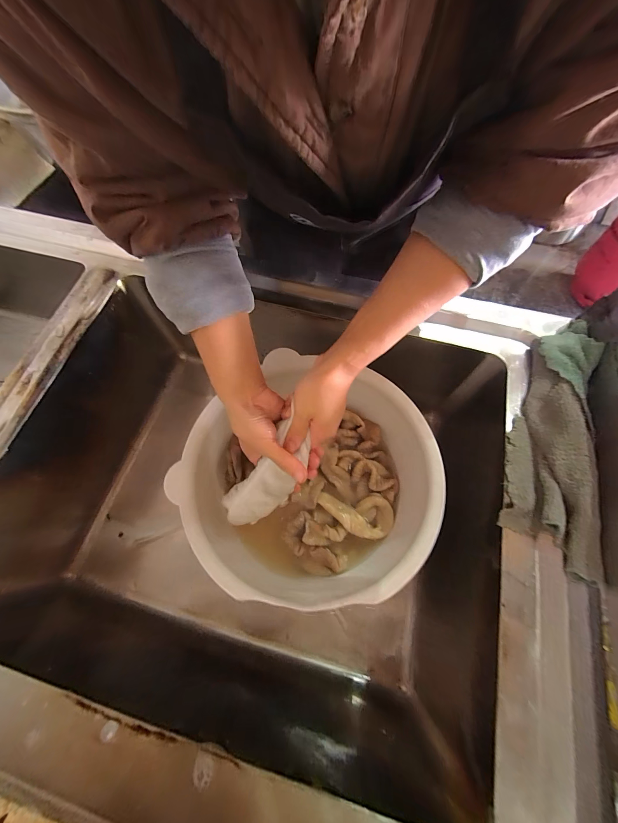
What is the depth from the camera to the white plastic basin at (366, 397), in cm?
42.3
